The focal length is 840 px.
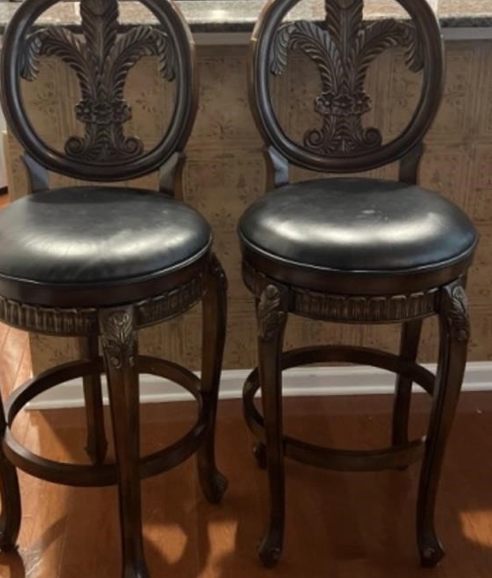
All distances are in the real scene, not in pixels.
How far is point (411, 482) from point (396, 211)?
687 millimetres

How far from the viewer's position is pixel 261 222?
1.48m

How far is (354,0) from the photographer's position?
163 centimetres

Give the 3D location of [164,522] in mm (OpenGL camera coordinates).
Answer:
(-167, -479, -1728)

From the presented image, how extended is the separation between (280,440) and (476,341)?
0.87 metres

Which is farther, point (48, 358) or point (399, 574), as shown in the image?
point (48, 358)

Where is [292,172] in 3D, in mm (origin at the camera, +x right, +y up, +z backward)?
(110, 274, -1985)

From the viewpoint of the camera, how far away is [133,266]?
1.32 meters

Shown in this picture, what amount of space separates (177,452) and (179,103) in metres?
0.66

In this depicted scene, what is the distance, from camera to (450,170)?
6.63 feet

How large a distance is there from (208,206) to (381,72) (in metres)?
0.50

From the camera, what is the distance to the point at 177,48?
1.59 m

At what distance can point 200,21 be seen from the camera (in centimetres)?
171

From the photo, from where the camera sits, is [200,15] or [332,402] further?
[332,402]

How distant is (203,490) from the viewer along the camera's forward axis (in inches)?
70.3

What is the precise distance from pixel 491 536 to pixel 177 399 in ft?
2.75

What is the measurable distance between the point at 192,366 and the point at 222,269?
644 mm

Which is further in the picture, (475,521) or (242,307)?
(242,307)

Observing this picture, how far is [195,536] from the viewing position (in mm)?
1691

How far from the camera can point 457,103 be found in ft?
6.42

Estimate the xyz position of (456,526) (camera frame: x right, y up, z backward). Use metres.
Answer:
(0.43, -0.48, -1.73)
